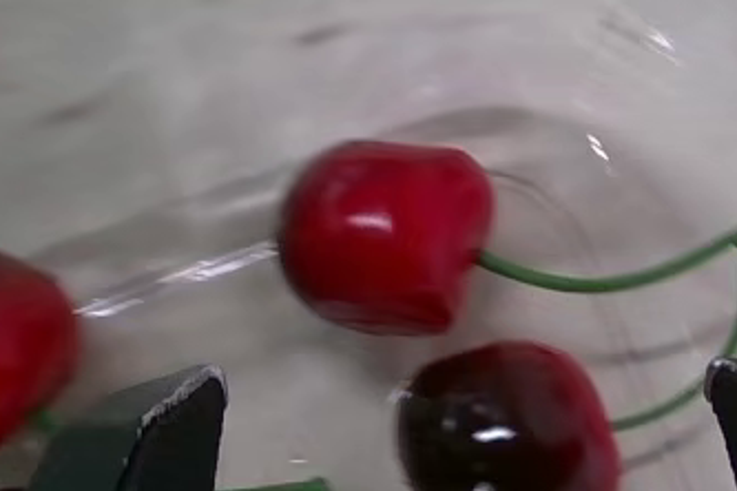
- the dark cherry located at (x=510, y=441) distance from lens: 0.116 m
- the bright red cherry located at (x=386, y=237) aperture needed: 0.031 m
